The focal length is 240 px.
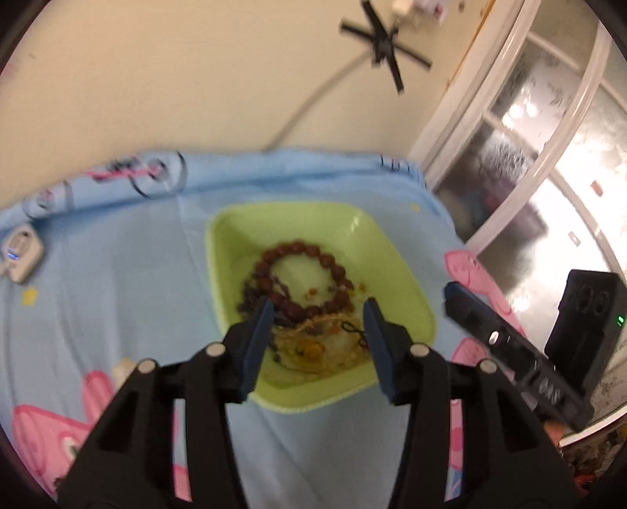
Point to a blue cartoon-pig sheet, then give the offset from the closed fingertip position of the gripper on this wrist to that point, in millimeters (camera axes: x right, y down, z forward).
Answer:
[117,282], offset (-182, -4, 33)

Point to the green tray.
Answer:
(399, 269)

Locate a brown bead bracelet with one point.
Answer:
(309, 250)

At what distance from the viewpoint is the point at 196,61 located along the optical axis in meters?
0.18

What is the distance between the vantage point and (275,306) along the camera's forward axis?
0.640ft

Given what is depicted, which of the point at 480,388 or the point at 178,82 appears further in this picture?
the point at 178,82

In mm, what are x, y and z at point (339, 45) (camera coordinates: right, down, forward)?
(32, -275, 240)

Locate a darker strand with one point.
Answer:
(250, 294)

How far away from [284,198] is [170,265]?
0.17m

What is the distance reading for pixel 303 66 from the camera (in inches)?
9.73

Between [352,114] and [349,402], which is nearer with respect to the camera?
[349,402]

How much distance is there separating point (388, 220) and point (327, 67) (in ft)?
0.82

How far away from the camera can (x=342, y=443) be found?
14.7cm

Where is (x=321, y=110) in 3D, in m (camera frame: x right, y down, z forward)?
(0.008, -0.209, 0.321)

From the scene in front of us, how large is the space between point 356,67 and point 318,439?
0.44 metres

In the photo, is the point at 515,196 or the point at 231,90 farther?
the point at 515,196

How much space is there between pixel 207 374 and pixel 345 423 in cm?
15.5

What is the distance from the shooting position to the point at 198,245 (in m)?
0.22

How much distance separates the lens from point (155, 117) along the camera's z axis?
19.9 centimetres

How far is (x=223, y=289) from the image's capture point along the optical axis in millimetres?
163

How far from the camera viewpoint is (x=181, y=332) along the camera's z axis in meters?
0.17
